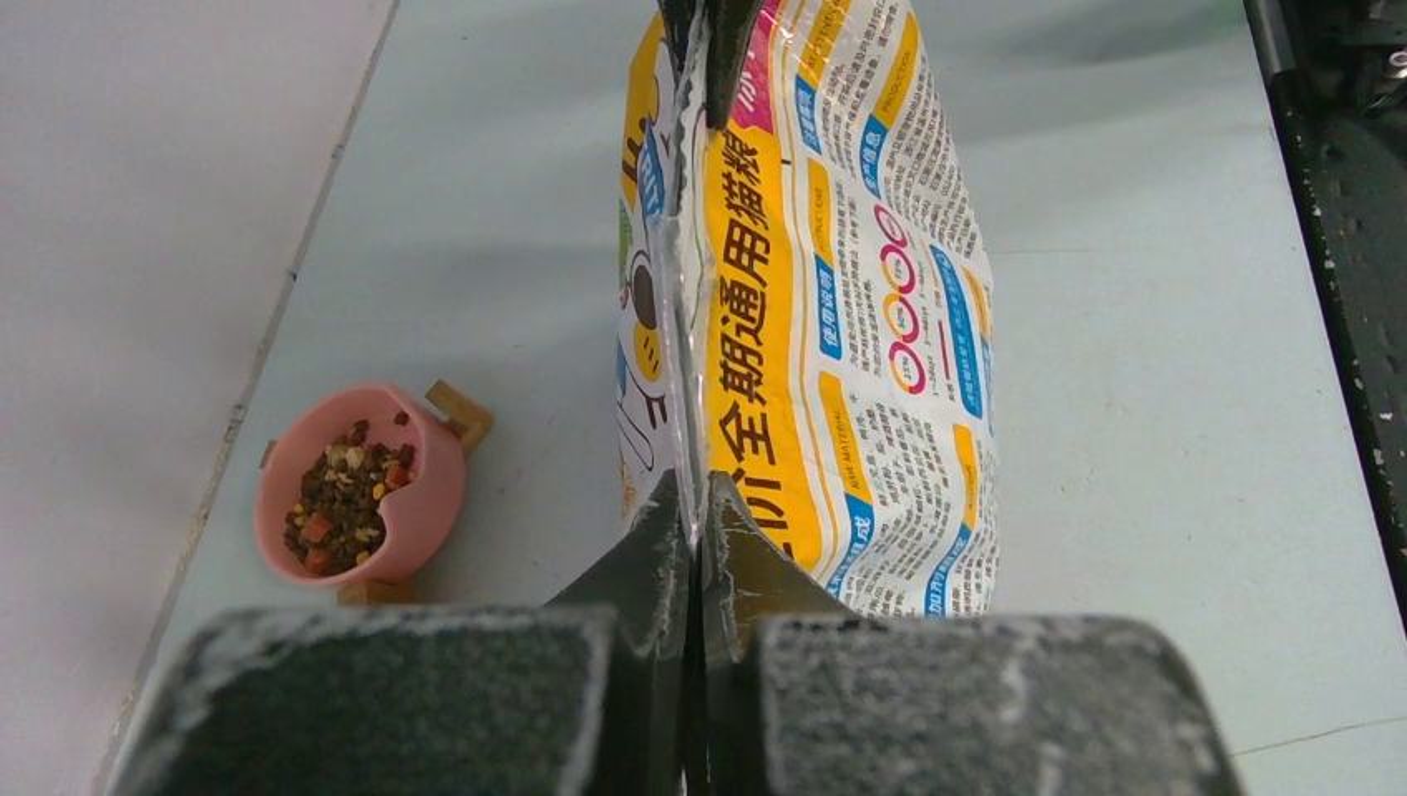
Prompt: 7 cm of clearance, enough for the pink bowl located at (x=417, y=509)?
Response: nope

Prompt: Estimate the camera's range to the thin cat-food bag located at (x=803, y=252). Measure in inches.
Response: Roughly 8.3 in.

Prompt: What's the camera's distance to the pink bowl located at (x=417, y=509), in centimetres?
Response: Around 41.0 cm.

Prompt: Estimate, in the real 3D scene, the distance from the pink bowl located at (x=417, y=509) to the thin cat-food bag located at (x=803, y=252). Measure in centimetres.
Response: About 29.9 cm.

